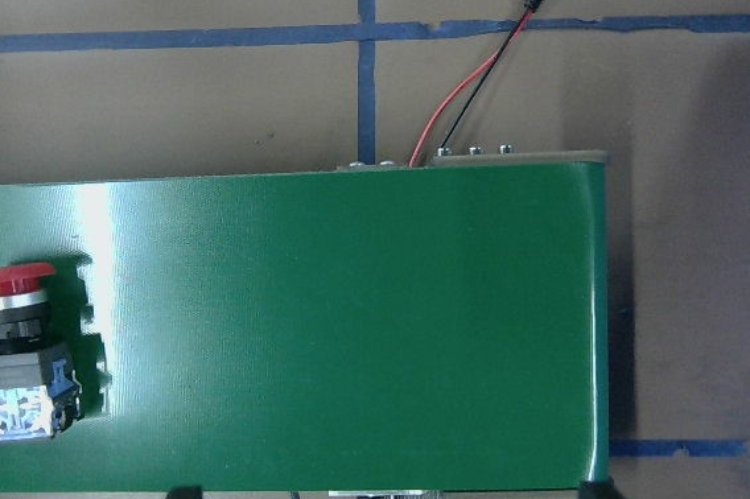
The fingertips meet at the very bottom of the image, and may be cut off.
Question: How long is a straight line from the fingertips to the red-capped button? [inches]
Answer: 8.3

